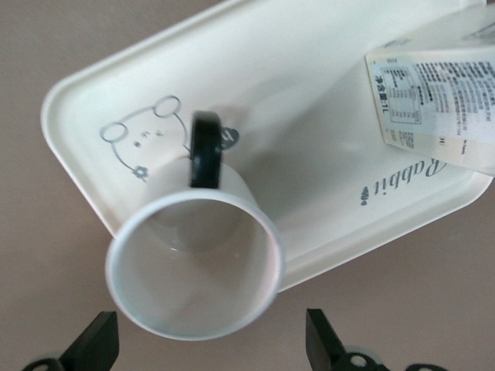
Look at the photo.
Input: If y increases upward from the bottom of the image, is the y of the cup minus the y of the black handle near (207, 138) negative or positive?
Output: negative
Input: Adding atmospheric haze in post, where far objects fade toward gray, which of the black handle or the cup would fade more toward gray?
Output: the cup
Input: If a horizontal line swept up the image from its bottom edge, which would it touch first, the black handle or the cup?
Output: the cup
